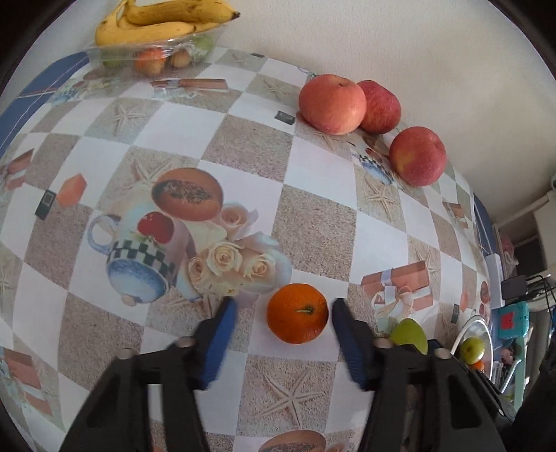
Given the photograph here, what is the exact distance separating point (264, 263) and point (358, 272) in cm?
7.3

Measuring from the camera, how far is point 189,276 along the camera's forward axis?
0.119 meters

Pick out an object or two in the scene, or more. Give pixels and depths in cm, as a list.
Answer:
- orange (297, 313): 10.6 cm
- bench (243, 146): 15.6 cm

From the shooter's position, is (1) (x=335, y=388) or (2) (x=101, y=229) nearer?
(2) (x=101, y=229)

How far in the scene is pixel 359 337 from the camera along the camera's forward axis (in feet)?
0.265

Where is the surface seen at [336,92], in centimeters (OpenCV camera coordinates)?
(5.0, -13.9, 15.5)

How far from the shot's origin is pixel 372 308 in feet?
0.501

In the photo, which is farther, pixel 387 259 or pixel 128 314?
pixel 387 259

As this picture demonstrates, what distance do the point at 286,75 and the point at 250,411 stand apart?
35.9 cm

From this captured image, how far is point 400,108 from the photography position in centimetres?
20.1

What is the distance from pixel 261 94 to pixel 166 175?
0.148 meters

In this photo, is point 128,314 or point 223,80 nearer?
point 128,314

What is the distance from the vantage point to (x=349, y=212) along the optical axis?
16.8 centimetres

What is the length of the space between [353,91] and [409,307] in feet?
0.687

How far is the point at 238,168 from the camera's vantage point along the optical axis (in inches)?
5.85

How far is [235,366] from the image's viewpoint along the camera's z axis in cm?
11.0

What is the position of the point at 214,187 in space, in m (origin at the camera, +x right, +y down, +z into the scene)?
(-0.046, -0.039, 0.139)

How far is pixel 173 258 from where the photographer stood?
0.118 metres
